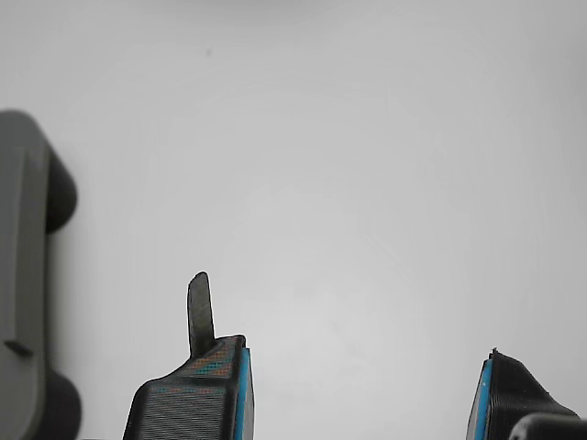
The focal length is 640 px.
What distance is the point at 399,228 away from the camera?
304 mm

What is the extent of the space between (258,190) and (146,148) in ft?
0.221

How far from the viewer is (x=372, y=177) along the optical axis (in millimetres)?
316

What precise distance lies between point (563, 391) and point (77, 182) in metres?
0.271

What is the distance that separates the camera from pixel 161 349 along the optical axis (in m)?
0.283

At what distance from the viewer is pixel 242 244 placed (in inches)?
11.95

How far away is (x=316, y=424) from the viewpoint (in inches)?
10.51

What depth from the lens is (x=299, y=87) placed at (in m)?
0.340

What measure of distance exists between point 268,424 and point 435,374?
0.078m

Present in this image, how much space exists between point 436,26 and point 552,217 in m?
0.138

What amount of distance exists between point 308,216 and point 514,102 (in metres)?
0.136

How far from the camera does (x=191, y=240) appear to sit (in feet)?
1.001

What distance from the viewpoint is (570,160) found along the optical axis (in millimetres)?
316

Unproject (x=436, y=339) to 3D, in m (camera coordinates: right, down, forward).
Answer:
(0.060, 0.048, 0.280)

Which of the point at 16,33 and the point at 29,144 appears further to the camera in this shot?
the point at 16,33

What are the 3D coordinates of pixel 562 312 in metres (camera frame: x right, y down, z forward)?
(0.126, 0.038, 0.282)

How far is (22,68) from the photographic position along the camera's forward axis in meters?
0.359

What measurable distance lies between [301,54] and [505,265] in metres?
0.164

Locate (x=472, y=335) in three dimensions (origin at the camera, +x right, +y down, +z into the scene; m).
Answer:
(0.078, 0.047, 0.280)
